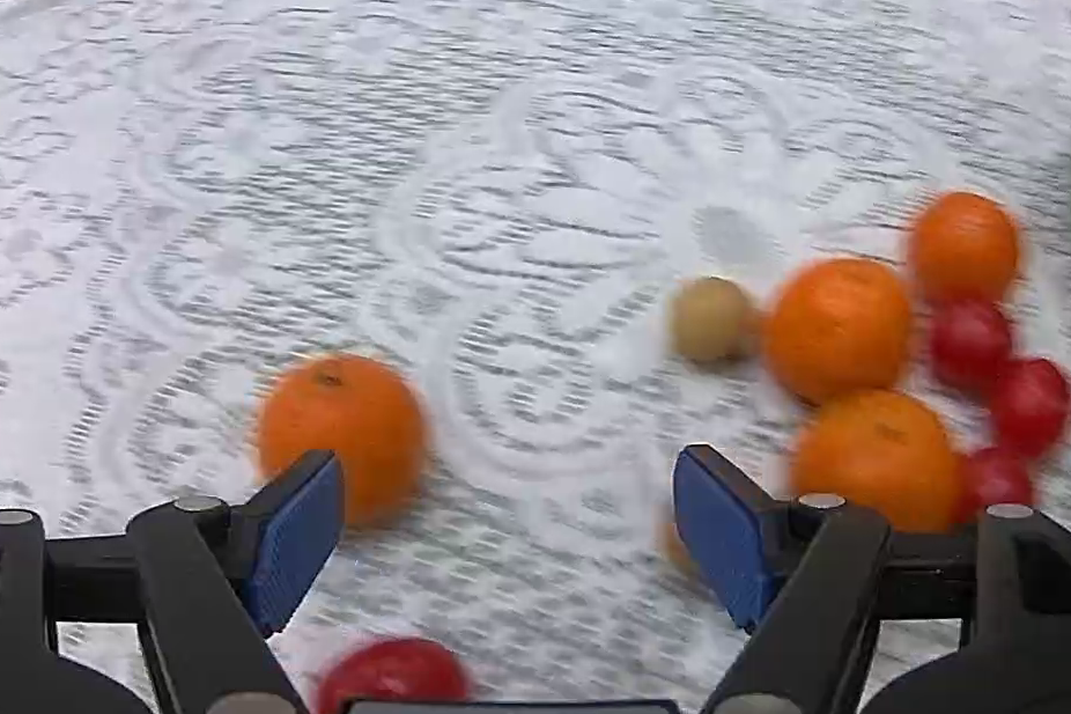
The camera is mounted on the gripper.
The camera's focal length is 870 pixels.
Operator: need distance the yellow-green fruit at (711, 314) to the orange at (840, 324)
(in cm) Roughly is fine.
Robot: I get 4 centimetres.
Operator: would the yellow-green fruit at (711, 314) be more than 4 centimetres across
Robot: No
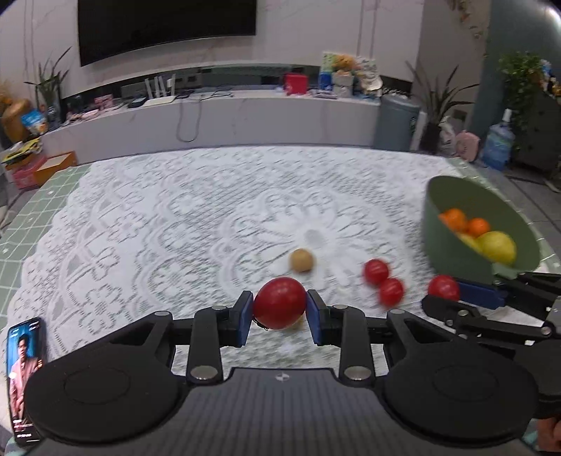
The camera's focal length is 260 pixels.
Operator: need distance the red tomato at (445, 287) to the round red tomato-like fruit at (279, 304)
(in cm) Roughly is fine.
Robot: I get 13 centimetres.
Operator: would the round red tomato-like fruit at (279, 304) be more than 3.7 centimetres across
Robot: No
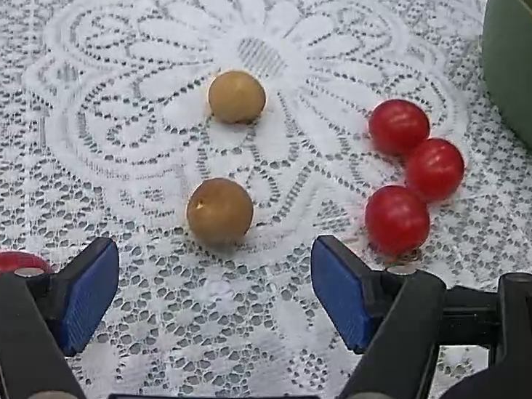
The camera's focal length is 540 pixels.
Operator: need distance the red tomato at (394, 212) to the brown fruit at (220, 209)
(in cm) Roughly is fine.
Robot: I get 7 centimetres.
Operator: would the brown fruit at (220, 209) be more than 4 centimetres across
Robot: No
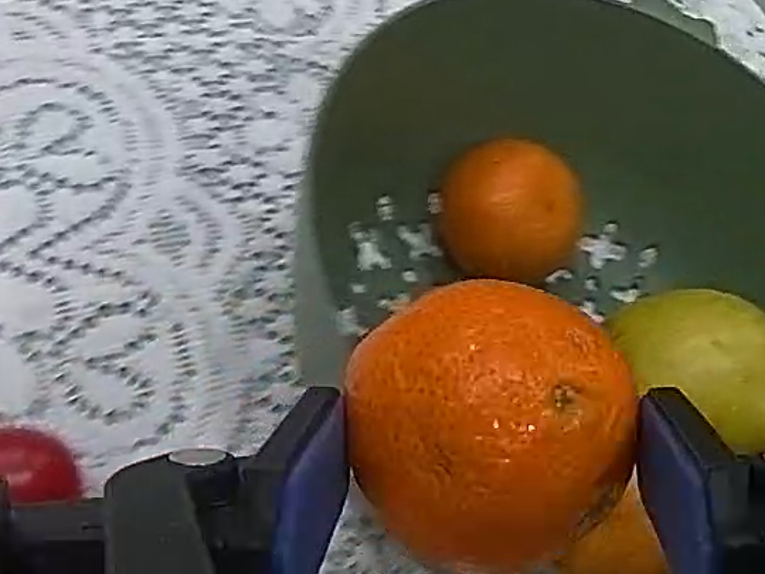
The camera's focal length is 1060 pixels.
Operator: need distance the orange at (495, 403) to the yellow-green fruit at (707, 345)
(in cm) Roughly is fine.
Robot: I get 17 centimetres.
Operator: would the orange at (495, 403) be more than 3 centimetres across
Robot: Yes
